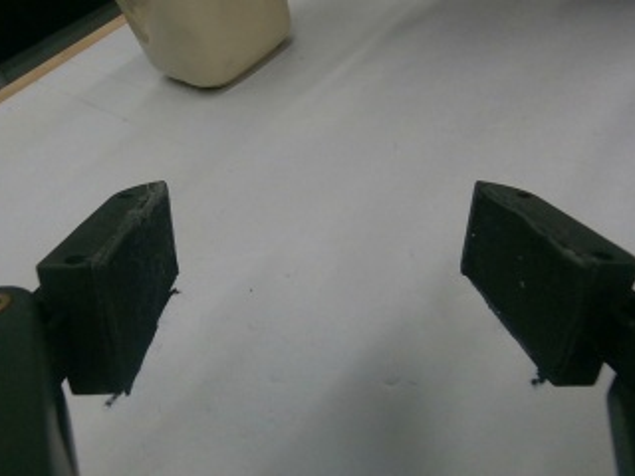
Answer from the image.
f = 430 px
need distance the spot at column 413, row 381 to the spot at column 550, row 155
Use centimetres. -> 10.7 cm
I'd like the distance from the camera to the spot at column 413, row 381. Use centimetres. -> 12.8 cm
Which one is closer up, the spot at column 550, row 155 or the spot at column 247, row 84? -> the spot at column 550, row 155
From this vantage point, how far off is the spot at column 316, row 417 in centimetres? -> 12.7 cm
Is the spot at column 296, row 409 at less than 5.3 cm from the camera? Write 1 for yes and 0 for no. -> 0
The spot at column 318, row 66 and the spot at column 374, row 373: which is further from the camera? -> the spot at column 318, row 66
